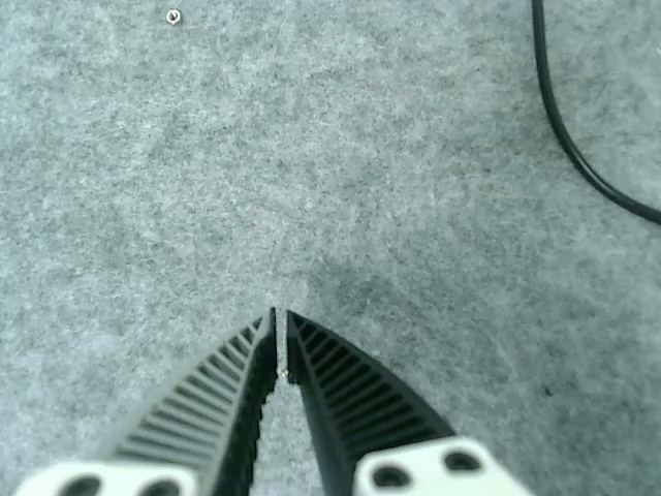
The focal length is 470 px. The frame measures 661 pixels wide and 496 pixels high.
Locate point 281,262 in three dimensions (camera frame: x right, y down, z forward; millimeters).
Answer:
(-14, 7, 168)

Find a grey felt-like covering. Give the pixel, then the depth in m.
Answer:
[311,155], 0.167 m

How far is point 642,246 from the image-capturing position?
16.0 cm

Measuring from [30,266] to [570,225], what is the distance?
7.61 inches

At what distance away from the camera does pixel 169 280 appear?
6.74 inches

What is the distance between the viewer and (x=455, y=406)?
16.5 cm

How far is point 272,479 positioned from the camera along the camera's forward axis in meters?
0.166

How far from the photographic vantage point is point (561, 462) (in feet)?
0.543

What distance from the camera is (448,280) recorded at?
164mm

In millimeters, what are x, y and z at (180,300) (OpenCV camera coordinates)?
(-52, 21, 171)

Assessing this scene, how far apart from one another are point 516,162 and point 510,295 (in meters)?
0.046

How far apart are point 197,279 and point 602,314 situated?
0.465ft

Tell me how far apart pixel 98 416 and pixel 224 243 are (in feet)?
0.264

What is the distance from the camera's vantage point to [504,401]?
6.48 inches

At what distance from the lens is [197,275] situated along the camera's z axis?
17.1cm
